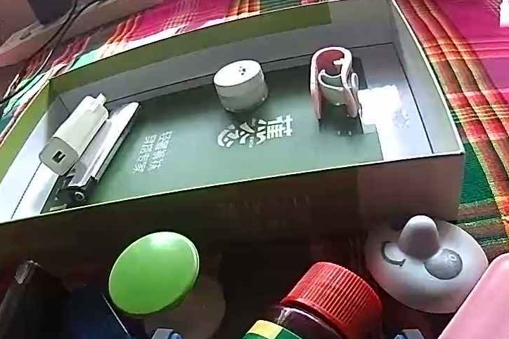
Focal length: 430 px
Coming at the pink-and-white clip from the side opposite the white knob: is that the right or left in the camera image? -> left
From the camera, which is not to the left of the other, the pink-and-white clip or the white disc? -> the pink-and-white clip
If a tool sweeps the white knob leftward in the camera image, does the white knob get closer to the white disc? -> yes
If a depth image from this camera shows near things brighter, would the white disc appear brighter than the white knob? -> no
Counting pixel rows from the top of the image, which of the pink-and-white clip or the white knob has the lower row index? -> the pink-and-white clip
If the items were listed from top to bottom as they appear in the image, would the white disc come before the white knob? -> yes
